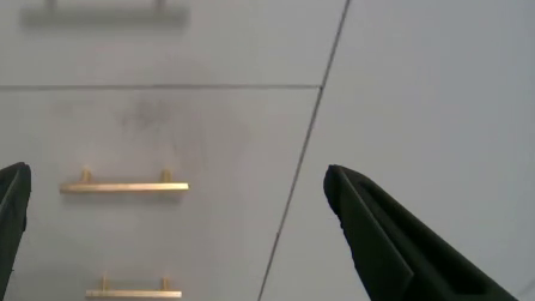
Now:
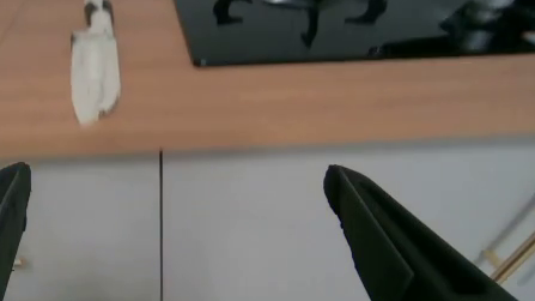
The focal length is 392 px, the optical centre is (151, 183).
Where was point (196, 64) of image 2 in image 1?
out of view
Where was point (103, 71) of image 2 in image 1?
out of view
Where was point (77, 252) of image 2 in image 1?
[239, 30]
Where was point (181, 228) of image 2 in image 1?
out of view
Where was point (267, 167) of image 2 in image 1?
out of view
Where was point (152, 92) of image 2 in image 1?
out of view
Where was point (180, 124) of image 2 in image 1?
out of view
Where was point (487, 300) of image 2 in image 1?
on the gripper
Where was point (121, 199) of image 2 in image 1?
out of view
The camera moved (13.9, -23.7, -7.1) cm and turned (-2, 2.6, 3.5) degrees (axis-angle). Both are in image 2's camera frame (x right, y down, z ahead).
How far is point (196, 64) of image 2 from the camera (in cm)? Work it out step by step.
In image 1: out of view, so can't triangulate
Estimated depth ~ 32.6 cm
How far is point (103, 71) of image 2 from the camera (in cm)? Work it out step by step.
In image 1: out of view, so can't triangulate
Estimated depth ~ 28.4 cm
